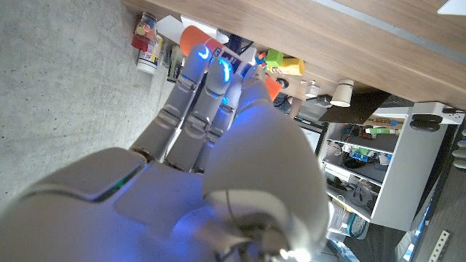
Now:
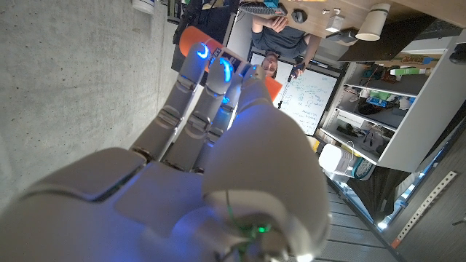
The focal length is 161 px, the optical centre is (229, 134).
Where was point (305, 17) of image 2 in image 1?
[287, 84]
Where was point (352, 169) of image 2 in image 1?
[347, 227]
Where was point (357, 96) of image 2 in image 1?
[341, 150]
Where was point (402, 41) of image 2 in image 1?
[369, 109]
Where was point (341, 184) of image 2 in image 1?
[339, 243]
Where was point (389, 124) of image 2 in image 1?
[375, 179]
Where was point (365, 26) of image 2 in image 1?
[337, 95]
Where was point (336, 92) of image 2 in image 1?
[321, 145]
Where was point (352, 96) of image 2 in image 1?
[336, 150]
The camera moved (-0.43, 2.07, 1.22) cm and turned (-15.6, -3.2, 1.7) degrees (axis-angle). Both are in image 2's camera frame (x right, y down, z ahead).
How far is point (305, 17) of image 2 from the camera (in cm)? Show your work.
Same point in image 1: (287, 84)
Lens distortion: small, but non-square pixels can throw off triangulation
Depth ≈ 92.9 cm
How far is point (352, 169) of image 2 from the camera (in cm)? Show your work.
Same point in image 1: (347, 227)
Lens distortion: small, but non-square pixels can throw off triangulation
Depth ≈ 193.0 cm
